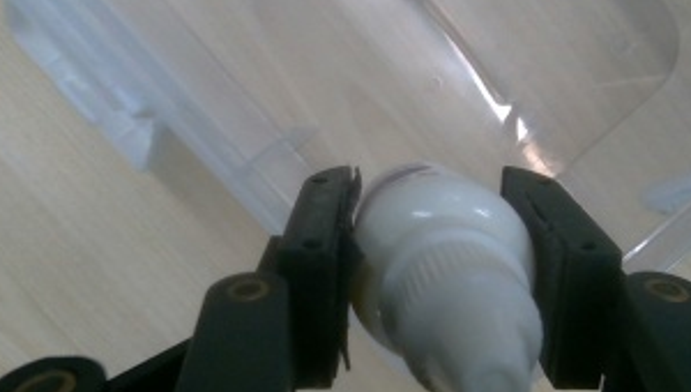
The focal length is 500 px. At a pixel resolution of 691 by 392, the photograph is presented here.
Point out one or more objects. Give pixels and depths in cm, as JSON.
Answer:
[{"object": "small white bottle", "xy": [445, 270], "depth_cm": 7.3}, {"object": "empty box floor", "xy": [445, 35], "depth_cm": 22.7}]

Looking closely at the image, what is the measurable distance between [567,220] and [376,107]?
0.158 m

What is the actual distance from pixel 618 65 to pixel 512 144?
2.46 inches

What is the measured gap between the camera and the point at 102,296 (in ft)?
0.828

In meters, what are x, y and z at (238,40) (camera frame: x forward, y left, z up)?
(0.230, 0.049, 0.072)

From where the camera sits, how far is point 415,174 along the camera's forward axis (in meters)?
0.099

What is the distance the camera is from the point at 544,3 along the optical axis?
223 millimetres

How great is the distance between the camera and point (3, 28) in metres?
0.233

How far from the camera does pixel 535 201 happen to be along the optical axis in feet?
0.301

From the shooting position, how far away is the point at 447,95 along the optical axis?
23.2 cm

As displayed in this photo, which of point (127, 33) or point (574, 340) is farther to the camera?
point (127, 33)

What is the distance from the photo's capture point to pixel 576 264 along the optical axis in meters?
0.074

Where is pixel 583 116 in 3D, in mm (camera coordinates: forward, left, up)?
(231, -115, 38)

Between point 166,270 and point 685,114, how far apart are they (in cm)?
26.2

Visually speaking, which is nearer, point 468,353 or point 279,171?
point 468,353

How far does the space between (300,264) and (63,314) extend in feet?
0.735

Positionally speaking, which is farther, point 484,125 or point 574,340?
point 484,125

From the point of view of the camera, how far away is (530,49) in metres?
0.227
